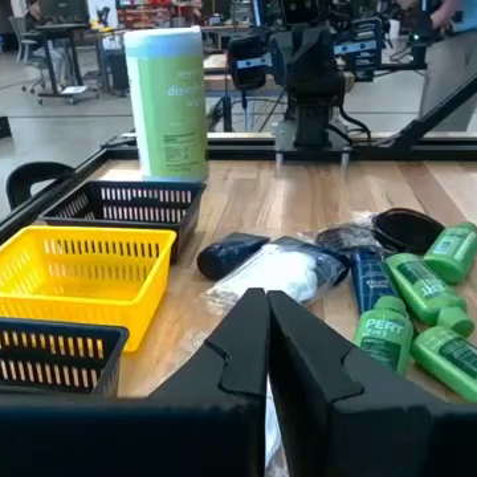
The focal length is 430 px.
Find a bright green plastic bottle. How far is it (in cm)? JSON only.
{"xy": [386, 329], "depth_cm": 30.2}
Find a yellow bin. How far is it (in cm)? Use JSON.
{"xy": [68, 273], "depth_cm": 42.0}
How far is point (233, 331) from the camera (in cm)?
8.0
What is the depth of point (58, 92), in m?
5.392
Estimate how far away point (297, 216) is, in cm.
53.8
